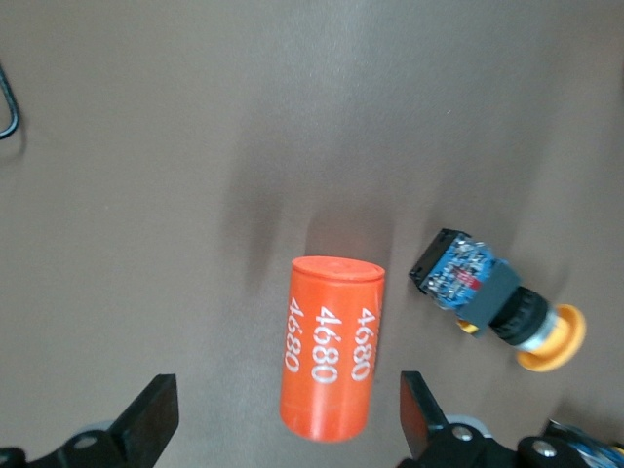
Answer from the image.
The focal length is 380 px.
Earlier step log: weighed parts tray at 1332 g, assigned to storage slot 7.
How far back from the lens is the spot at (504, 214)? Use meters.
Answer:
0.202 m.
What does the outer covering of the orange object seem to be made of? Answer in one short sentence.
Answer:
It seems to be made of smooth plastic.
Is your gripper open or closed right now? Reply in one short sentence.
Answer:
The gripper is open.
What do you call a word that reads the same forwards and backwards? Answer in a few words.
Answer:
A palindrome
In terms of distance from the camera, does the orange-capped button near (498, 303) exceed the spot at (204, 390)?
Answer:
No.
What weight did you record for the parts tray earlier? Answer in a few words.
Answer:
1332 g
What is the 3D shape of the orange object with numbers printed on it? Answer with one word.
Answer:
Cylinder
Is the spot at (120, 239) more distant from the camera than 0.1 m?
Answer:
Yes.
